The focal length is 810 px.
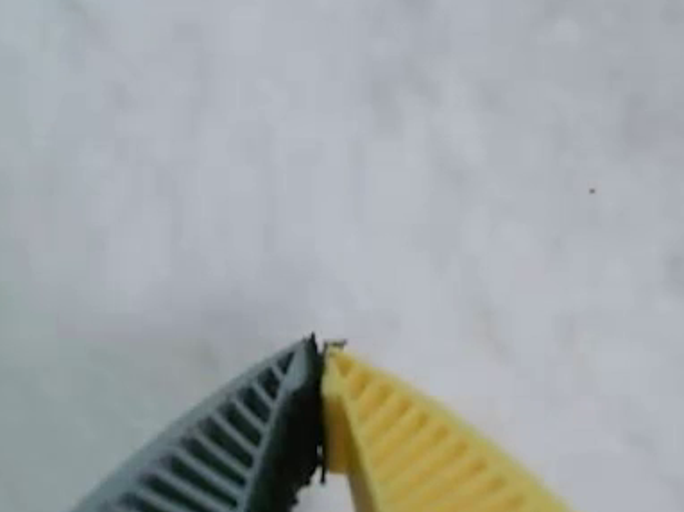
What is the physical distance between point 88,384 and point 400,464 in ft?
0.263

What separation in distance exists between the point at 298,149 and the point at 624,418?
0.083m

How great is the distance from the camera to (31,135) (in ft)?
0.572

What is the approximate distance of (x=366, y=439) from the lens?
112 mm

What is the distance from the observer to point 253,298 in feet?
0.531

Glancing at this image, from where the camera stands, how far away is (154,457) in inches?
4.06

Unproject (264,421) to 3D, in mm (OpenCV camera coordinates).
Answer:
(-11, 23, 114)

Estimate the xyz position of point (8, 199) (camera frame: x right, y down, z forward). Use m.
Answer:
(-0.070, -0.012, 0.172)

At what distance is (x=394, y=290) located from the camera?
0.159m

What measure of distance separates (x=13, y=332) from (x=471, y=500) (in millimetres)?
107

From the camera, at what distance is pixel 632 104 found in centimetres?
16.1

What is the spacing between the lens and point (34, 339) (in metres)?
0.165

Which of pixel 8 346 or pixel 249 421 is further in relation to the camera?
pixel 8 346

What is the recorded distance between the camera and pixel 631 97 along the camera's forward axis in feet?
0.529

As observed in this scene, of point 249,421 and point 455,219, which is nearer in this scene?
point 249,421

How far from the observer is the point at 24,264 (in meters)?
0.169

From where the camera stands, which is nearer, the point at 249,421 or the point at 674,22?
the point at 249,421

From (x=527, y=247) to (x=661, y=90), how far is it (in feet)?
0.141

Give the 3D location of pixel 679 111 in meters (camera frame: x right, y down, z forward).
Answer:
(0.068, -0.029, 0.160)

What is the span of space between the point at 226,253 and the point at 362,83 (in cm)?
4.5

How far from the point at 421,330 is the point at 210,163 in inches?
2.20
